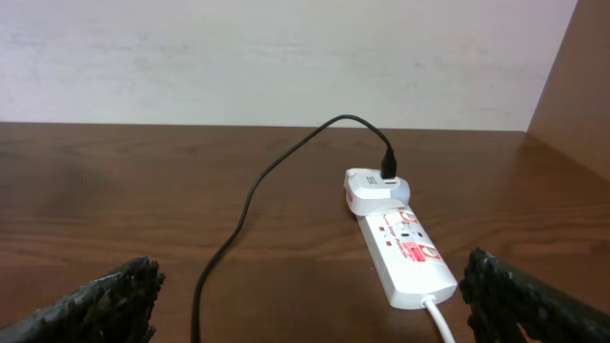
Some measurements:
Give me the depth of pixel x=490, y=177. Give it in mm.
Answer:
488 millimeters
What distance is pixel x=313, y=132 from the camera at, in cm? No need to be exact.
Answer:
56 centimeters
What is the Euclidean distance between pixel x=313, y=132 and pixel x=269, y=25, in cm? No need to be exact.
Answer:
20 centimeters
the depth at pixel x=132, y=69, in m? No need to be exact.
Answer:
0.53 meters
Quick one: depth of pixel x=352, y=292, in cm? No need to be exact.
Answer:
29 centimeters
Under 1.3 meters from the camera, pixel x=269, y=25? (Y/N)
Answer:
Y
